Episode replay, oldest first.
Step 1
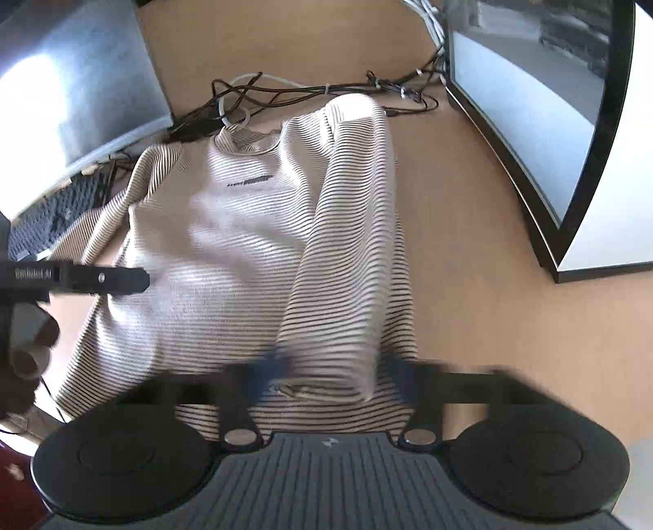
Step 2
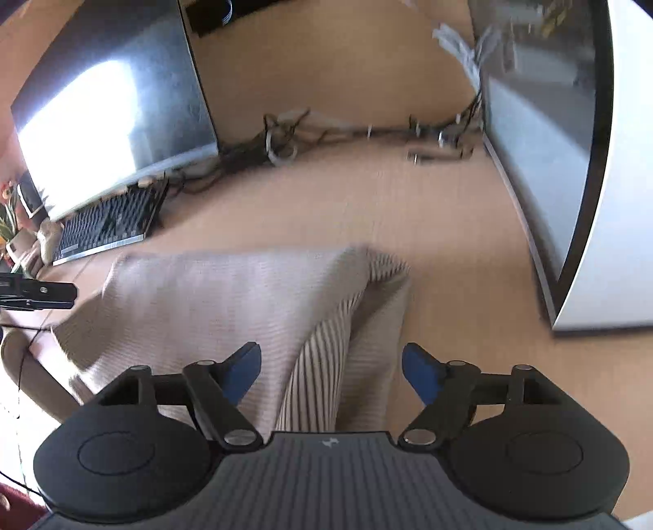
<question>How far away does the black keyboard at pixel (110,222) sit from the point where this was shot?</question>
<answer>48.8 centimetres</answer>
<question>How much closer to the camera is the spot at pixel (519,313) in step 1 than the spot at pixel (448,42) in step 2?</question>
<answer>14.7 centimetres</answer>
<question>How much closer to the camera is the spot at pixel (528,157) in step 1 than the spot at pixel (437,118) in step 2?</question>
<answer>24.9 centimetres</answer>
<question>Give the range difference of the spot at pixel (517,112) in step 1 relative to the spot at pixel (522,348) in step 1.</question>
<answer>2.9 centimetres</answer>
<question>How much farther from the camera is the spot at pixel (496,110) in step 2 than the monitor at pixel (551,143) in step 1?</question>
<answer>15.2 centimetres</answer>
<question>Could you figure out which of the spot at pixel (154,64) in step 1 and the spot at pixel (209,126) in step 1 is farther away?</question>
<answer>the spot at pixel (209,126) in step 1</answer>
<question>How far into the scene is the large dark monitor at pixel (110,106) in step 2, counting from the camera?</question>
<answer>35.6 centimetres</answer>
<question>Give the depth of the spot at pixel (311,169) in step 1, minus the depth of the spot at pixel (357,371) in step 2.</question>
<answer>11.1 centimetres</answer>
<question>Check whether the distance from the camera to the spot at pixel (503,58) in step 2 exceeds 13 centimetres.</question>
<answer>yes</answer>
